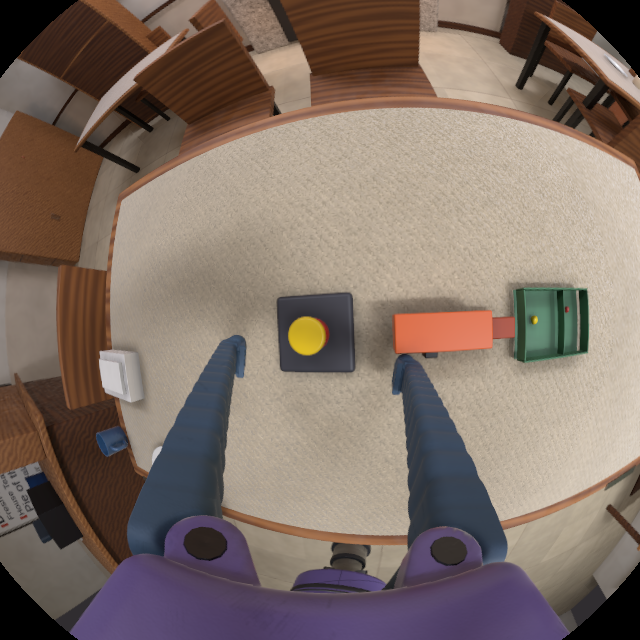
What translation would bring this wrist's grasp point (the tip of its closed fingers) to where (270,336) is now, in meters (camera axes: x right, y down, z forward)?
(-0.081, -0.028, 0.089)

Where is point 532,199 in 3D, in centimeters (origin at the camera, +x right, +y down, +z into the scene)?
(37.5, -21.3, 27.1)

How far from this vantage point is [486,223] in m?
0.299

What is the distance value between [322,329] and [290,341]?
0.047m

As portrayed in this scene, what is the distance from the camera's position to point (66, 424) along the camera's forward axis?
2.417 feet

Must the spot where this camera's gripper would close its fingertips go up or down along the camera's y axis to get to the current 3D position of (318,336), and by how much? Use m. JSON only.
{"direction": "up", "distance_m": 0.033}

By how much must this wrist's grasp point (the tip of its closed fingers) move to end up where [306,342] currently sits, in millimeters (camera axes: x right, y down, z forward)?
(-18, -25, 21)

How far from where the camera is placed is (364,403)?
352 millimetres

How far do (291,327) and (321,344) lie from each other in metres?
0.047

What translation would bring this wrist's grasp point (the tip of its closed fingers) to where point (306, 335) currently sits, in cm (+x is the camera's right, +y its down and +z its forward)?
(-1.8, -3.4, 2.1)

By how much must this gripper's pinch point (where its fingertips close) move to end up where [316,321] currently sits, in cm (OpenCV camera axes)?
(-0.5, -5.3, 1.8)

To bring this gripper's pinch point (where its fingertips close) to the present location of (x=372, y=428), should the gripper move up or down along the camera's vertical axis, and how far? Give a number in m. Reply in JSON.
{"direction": "down", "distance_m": 0.116}

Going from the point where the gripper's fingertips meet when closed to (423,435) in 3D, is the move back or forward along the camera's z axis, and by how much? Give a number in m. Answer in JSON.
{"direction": "back", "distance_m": 0.196}

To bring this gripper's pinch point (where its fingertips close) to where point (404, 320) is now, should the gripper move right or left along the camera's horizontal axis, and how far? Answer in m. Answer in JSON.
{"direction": "right", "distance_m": 0.100}

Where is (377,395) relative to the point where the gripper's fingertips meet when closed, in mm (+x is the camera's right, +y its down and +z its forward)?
(87, 60, 49)

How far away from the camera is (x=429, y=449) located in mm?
88

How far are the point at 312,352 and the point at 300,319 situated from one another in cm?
4.7

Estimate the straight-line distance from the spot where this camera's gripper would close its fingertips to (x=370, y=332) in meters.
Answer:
0.097

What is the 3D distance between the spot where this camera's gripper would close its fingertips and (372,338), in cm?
9.6

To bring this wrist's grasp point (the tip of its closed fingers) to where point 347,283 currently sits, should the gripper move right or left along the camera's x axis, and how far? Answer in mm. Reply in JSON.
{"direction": "right", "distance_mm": 41}
